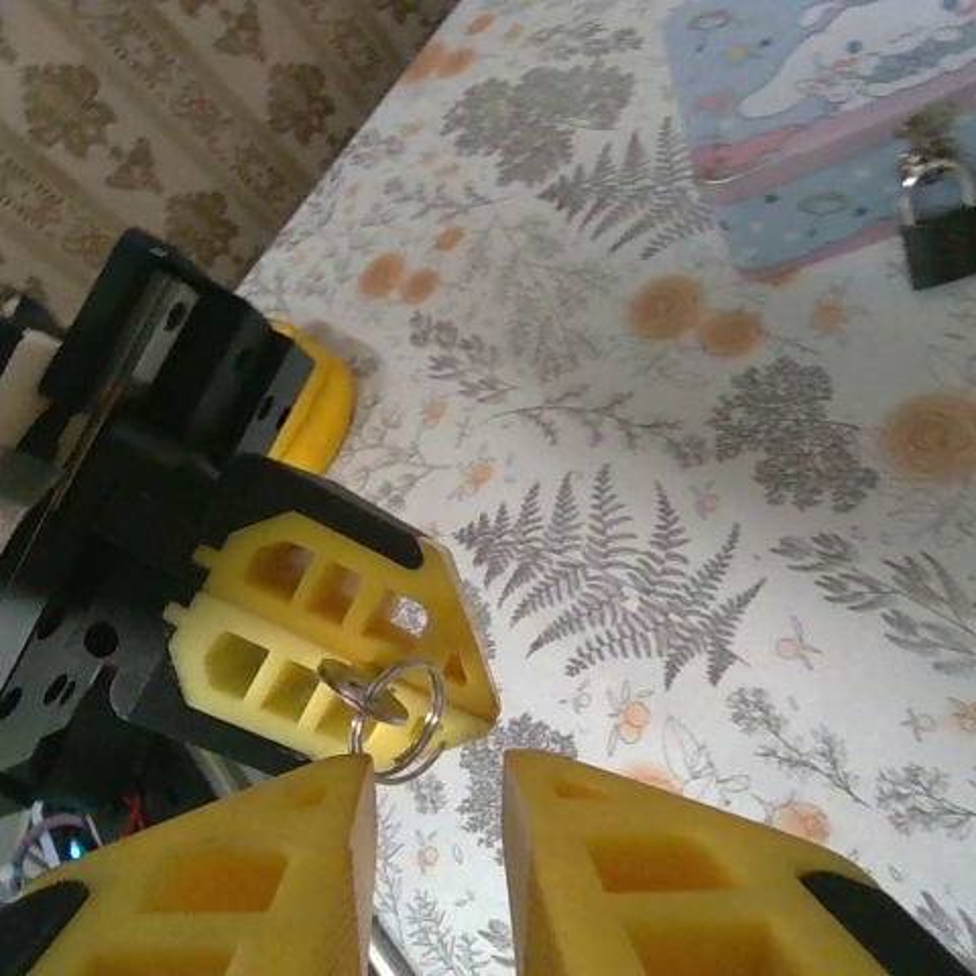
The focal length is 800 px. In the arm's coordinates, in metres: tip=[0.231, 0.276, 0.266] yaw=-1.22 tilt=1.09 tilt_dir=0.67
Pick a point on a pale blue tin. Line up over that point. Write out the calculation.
Pale blue tin: at (871, 123)
Going straight down, the gripper lands at: (807, 906)
Offset right in the image ~ 0.105 m
Offset up in the image ~ 0.264 m
Image right, in the arm's axes = (cos(yaw), sin(yaw)) = (cos(-1.22), sin(-1.22)) = (0.344, -0.939)
Image up, in the arm's axes = (-sin(yaw), cos(yaw)) = (0.939, 0.344)
Move = offset right * image right + offset up * image up = 0.105 * (0.344, -0.939) + 0.264 * (0.939, 0.344) = (0.284, -0.008) m
New position = tip + move = (0.231, 0.276) + (0.284, -0.008) = (0.515, 0.268) m
Length of the move = sqrt(0.284**2 + (-0.008)**2) = 0.284 m
Lined up already (within 0.02 m)? 0.284 >= 0.02, so no
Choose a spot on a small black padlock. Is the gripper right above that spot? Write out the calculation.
Small black padlock: at (948, 228)
Going straight down, the gripper lands at: (807, 906)
Offset right in the image ~ 0.122 m
Offset up in the image ~ 0.241 m
Image right, in the arm's axes = (cos(yaw), sin(yaw)) = (cos(-1.22), sin(-1.22)) = (0.344, -0.939)
Image up, in the arm's axes = (-sin(yaw), cos(yaw)) = (0.939, 0.344)
Move = offset right * image right + offset up * image up = 0.122 * (0.344, -0.939) + 0.241 * (0.939, 0.344) = (0.268, -0.032) m
New position = tip + move = (0.231, 0.276) + (0.268, -0.032) = (0.499, 0.244) m
Length of the move = sqrt(0.268**2 + (-0.032)**2) = 0.270 m
Lined up (within 0.02 m)? 0.270 >= 0.02, so no
